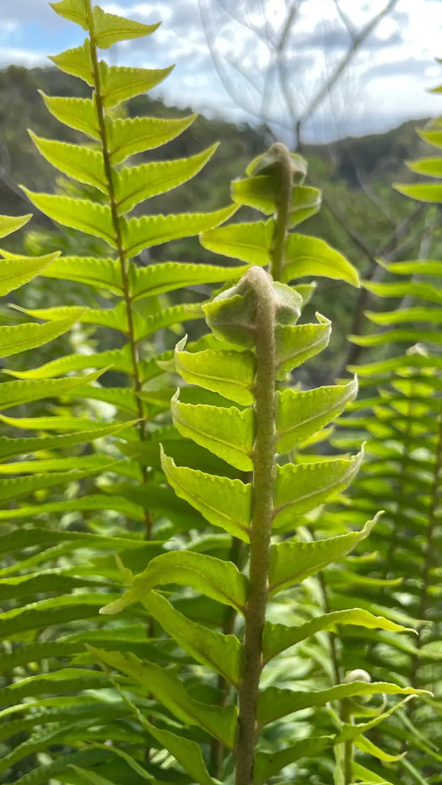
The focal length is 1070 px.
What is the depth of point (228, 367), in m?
0.334
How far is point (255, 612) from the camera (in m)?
0.354
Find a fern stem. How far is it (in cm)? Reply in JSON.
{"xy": [281, 211], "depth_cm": 43.5}
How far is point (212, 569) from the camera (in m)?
0.349
